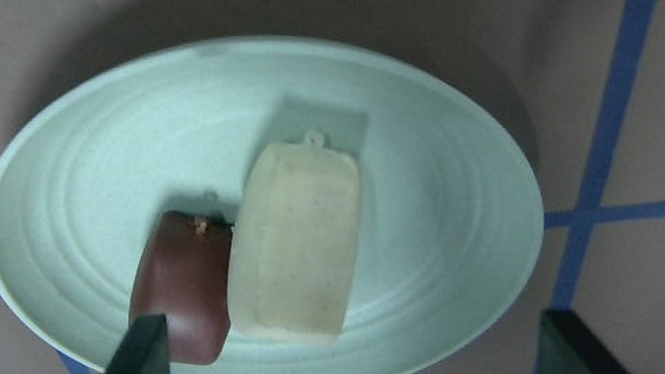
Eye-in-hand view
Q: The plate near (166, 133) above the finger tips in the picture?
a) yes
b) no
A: a) yes
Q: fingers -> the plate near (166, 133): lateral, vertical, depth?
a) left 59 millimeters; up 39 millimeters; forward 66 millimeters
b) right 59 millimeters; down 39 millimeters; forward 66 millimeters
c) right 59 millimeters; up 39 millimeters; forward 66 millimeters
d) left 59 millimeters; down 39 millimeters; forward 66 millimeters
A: a) left 59 millimeters; up 39 millimeters; forward 66 millimeters
